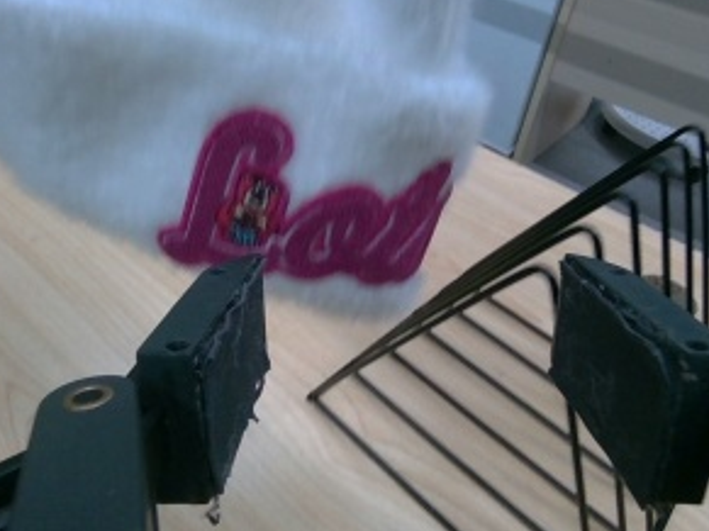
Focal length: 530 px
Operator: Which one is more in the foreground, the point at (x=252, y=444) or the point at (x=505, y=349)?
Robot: The point at (x=252, y=444)
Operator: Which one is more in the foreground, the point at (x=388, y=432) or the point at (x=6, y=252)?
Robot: The point at (x=388, y=432)
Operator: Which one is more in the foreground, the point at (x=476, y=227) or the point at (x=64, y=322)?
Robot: The point at (x=64, y=322)
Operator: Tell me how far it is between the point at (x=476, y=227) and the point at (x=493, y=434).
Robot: 202 millimeters
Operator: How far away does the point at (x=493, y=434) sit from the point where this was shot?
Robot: 313 millimeters
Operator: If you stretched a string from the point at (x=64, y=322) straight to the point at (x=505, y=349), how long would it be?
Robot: 294 millimeters
